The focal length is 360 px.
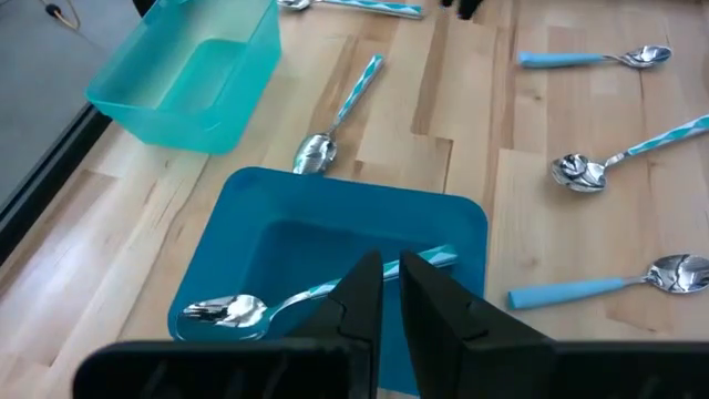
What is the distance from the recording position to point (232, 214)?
264 millimetres

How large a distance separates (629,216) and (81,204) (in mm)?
492

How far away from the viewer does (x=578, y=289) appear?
10.52 inches

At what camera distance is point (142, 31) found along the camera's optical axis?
1.187 feet

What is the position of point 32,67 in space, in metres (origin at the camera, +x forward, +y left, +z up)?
(1.742, 1.592, 0.665)

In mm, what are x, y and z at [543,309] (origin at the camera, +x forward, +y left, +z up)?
(268, -140, -80)

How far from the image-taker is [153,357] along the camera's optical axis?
0.035 metres

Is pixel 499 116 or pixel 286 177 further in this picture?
pixel 499 116

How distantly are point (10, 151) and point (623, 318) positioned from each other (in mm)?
2088

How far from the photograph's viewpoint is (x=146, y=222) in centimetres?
32.2

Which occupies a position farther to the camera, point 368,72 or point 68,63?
point 68,63

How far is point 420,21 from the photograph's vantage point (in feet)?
1.442

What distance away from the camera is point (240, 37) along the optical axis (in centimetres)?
43.2

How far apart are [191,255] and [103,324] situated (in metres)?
0.081

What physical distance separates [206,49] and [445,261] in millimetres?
376

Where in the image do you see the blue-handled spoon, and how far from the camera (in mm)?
(290, 299), 241 mm

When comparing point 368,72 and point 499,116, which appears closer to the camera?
point 499,116

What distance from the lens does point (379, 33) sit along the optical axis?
432mm
